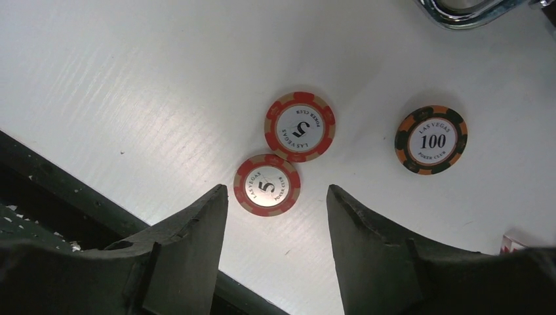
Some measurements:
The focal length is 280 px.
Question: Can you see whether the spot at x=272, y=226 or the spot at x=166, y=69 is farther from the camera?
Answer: the spot at x=272, y=226

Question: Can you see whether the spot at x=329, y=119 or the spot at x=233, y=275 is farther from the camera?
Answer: the spot at x=233, y=275

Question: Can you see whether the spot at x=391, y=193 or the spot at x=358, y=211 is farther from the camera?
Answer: the spot at x=391, y=193

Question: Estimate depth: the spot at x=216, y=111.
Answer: 15.7 centimeters

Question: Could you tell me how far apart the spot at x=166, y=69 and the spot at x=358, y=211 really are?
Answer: 12.0 centimeters

